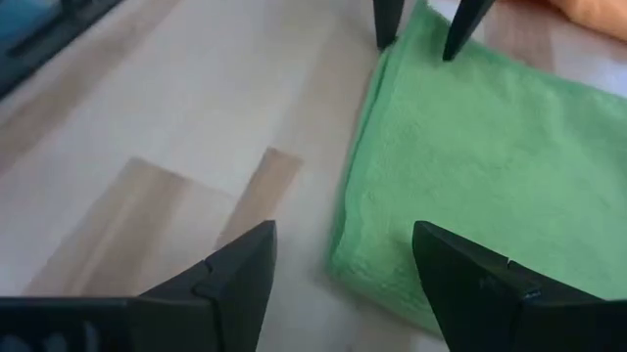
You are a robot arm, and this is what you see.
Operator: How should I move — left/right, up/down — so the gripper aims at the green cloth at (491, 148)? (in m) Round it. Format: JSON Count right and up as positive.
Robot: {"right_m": 0.08, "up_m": 0.01}
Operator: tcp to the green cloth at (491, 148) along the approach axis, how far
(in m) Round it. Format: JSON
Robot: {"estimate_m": 0.05}
